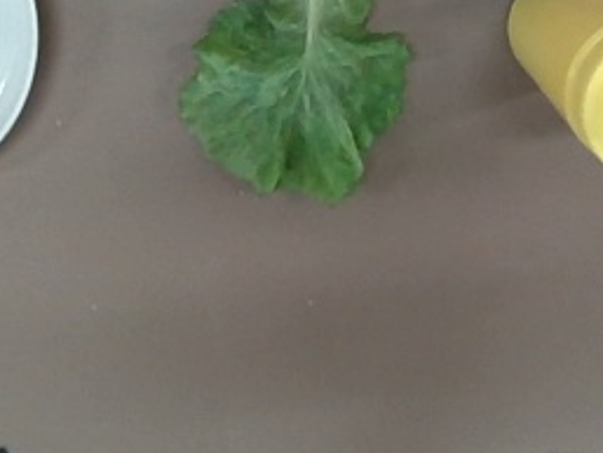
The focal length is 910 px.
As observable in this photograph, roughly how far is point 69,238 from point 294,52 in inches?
7.09

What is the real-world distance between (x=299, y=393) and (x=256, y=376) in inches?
1.14

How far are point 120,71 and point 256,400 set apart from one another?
0.225m

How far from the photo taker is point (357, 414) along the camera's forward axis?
59.3 centimetres

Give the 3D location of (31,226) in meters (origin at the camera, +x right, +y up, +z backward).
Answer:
(-0.159, 0.001, -0.549)

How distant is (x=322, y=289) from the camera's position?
0.558 metres

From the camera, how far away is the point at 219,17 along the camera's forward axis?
492 millimetres

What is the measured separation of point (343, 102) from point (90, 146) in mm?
149

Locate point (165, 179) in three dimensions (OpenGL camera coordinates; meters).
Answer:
(-0.079, 0.028, -0.533)

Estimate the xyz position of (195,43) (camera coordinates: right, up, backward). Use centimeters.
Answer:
(-5.7, 9.9, -48.9)

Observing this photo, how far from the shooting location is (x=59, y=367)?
587 mm

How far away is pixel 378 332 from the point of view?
568 mm

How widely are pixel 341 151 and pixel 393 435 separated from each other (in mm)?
205

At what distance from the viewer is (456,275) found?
0.551 metres

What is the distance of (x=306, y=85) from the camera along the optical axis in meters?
0.488

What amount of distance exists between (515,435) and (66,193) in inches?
12.64

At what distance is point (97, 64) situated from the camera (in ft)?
1.663

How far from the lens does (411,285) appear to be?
0.555 metres
